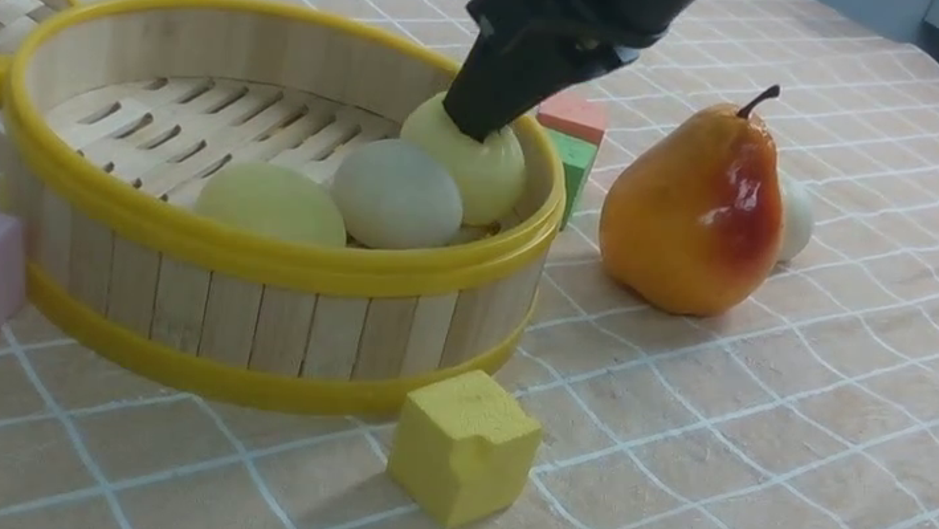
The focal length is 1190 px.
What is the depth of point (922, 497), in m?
0.490
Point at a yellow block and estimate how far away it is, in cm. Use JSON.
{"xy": [468, 436], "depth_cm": 38.6}
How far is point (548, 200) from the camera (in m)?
0.473
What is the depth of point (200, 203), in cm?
42.8
